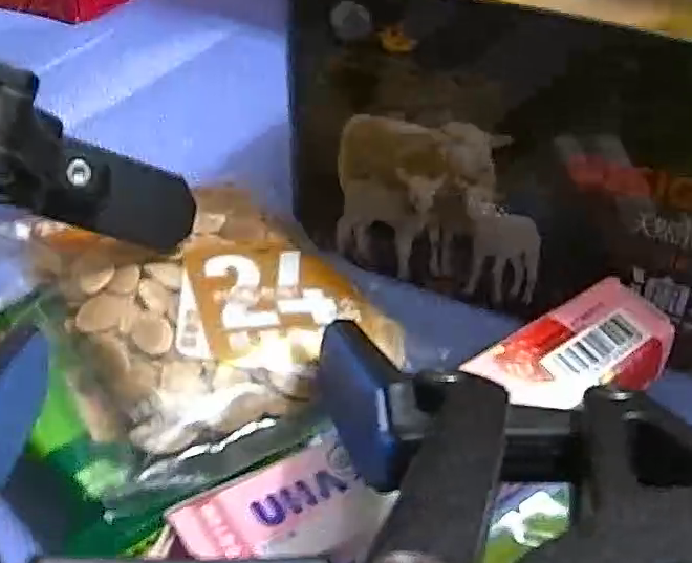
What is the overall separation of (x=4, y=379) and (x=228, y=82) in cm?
24.2

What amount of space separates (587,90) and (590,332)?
53mm

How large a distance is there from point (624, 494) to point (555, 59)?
0.115 meters

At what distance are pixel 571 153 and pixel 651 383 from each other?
0.061m

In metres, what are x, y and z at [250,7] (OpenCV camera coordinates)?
(-0.049, -0.145, 0.395)

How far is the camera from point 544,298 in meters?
0.199

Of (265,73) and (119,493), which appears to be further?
(265,73)

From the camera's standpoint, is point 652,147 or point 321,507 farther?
point 652,147

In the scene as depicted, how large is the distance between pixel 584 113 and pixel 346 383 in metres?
0.091

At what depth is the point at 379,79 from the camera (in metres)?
0.189

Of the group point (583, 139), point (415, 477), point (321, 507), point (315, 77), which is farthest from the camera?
point (315, 77)

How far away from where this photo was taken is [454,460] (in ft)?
0.271

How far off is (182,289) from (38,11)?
1.076 ft

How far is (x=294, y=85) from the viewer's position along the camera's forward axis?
204mm

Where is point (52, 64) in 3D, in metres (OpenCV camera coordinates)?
(-0.132, -0.098, 0.327)

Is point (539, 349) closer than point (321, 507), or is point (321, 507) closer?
point (321, 507)

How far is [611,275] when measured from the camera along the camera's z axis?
0.610 ft

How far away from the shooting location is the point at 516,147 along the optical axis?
0.180 metres

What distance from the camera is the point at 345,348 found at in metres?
0.121

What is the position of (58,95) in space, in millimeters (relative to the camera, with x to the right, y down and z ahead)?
(-118, -76, 301)

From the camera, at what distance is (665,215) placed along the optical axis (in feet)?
0.559

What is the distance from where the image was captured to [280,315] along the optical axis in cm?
15.3

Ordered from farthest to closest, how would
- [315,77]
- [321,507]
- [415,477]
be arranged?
[315,77], [321,507], [415,477]
